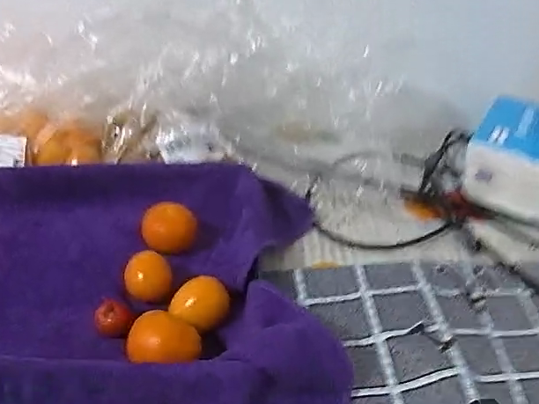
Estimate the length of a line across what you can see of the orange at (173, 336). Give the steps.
Actual size ≈ 4.0 cm
Edges: (127, 336), (199, 336)
Size in pixels = 199 − 127 = 72 px
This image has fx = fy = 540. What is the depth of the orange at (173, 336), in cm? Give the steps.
Distance from the camera = focal length × actual size ÷ size in pixels = 540 × 4.0 ÷ 72 = 30.0 cm
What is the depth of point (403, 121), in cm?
52.6
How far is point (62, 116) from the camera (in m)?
0.500
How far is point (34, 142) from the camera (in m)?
0.477
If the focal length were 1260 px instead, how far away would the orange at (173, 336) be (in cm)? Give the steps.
Distance from the camera = focal length × actual size ÷ size in pixels = 1260 × 4.0 ÷ 72 = 70.0 cm
